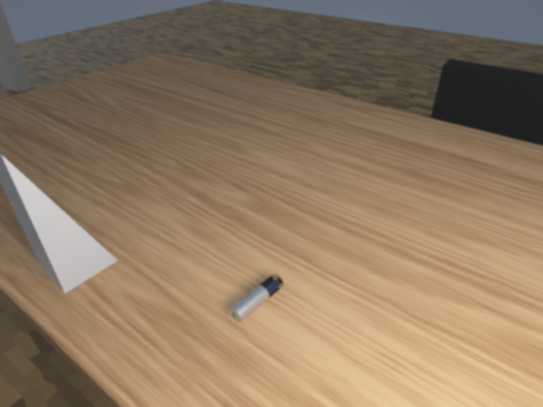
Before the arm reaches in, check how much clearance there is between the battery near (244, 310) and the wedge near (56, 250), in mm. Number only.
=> 166
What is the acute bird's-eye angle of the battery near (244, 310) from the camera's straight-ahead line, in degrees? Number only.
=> 44
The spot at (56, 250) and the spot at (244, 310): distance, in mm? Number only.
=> 206
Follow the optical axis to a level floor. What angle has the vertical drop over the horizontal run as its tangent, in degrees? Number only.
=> 36
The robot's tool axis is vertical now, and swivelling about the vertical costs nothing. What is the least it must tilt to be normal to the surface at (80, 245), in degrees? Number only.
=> 90
